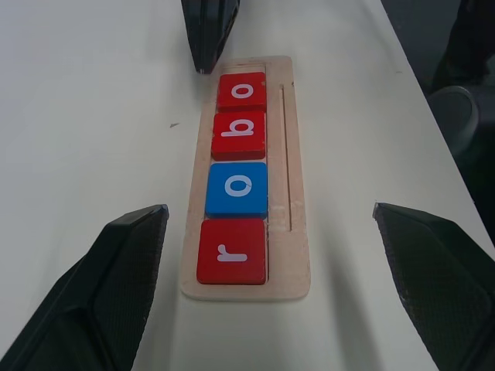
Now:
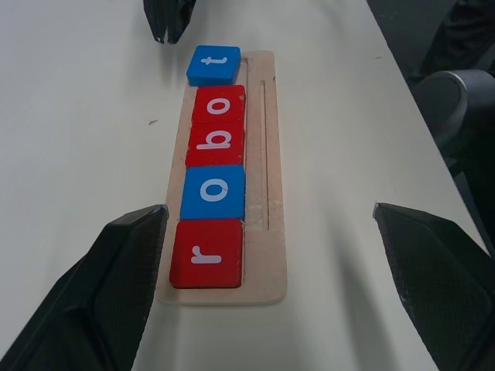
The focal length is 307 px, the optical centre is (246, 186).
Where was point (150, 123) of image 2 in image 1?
[171, 126]
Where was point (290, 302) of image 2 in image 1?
[312, 300]
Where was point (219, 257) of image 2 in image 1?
[244, 256]
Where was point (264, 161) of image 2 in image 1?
[286, 163]
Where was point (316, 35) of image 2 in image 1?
[333, 43]
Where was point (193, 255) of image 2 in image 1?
[219, 253]
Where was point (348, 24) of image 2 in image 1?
[364, 33]
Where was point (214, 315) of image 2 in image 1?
[239, 311]
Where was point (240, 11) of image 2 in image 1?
[258, 15]
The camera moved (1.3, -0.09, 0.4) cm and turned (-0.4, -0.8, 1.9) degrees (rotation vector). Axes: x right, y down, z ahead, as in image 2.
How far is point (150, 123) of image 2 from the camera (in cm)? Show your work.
In image 1: (171, 126)
Lens distortion: small
With the camera's turn undone = (171, 126) rotated by (0.4, 0.8, -1.9) degrees = (173, 126)
Parallax in x = 173 - 150 = 23 px
Pixels from centre = 173 - 246 = -73 px
Depth = (focal length × move right - pixels from centre × move ahead) / parallax = (307 × 1.3 - (-73) × 0.4) / 23 = (399.1 - (-29.2)) / 23 = 428.3 / 23 = 18.6 cm
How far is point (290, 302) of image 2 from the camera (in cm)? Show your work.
In image 1: (312, 300)
Lens distortion: small
With the camera's turn undone = (312, 300) rotated by (0.4, 0.8, -1.9) degrees = (320, 296)
Parallax in x = 320 - 290 = 30 px
Pixels from centre = 320 - 246 = 74 px
Depth = (focal length × move right - pixels from centre × move ahead) / parallax = (307 × 1.3 - 74 × 0.4) / 30 = (399.1 - 29.6) / 30 = 369.5 / 30 = 12.3 cm
